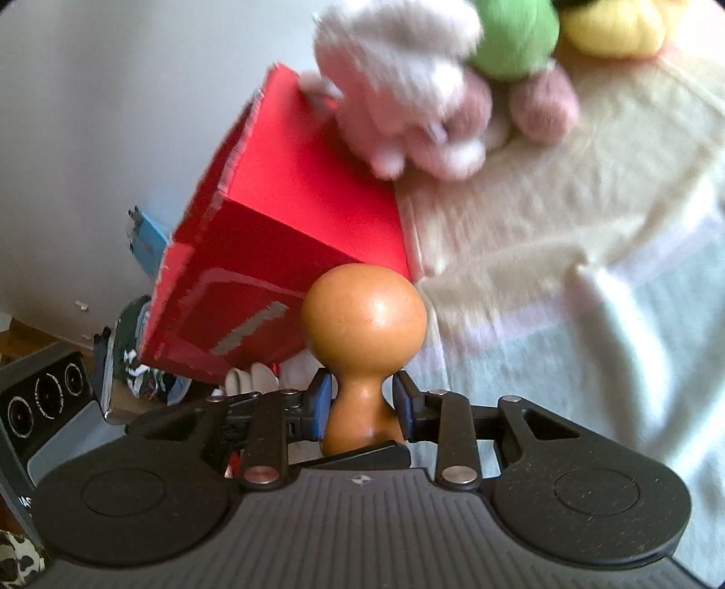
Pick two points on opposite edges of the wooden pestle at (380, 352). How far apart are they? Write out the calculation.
Real size ≈ 3.8 cm
Opposite edges: (321, 362), (419, 347)
Size in pixels = √((419 − 321)² + (362 − 347)²) = 99 px
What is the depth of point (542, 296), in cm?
14.4
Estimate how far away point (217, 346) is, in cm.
27.5
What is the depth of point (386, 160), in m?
0.195
